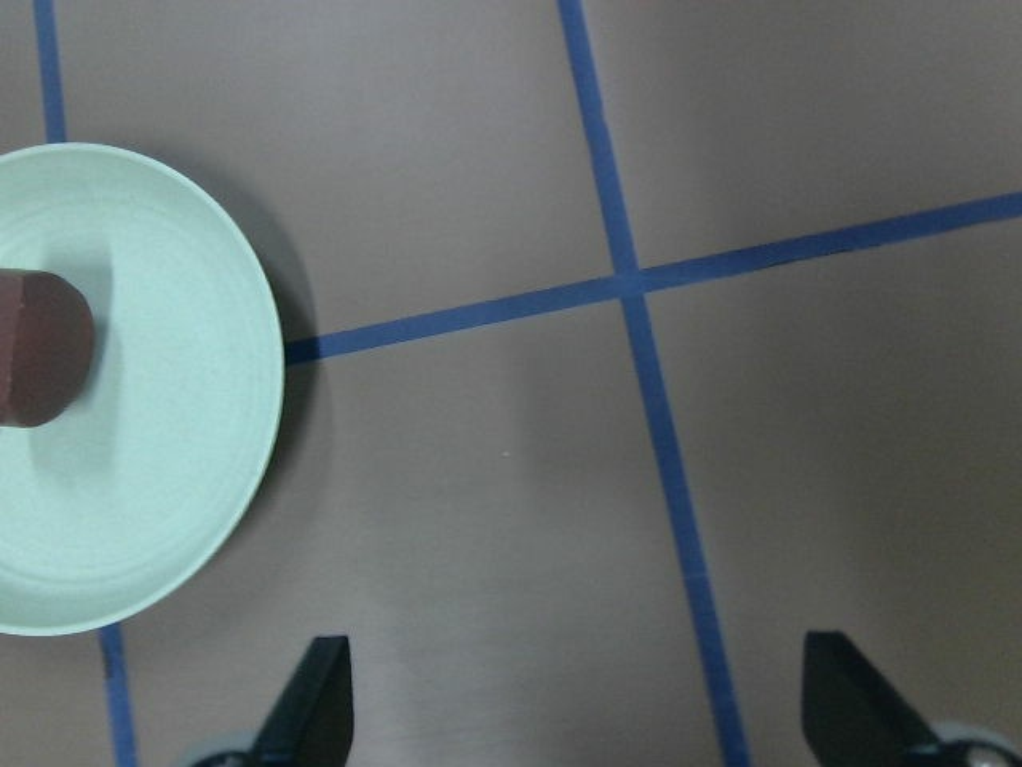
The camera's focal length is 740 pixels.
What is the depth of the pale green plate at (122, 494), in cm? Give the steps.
True span: about 18.0 cm
Edges: (141, 155), (141, 609)
Span in the image = 609 - 155 = 454 px
Distance from the camera = focal length * true span / span in the image = 740 * 18.0 / 454 = 29.3 cm
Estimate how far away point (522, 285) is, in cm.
30.6
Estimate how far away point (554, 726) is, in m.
0.285
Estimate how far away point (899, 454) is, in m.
0.283
